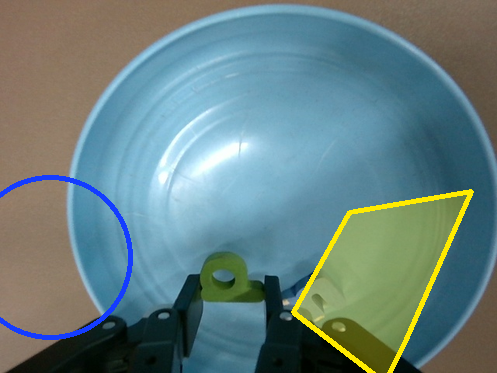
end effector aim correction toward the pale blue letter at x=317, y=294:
Right: 47 millimetres, up: 4 millimetres.
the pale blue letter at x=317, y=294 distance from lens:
166 millimetres.
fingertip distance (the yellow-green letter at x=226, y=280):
13 millimetres.
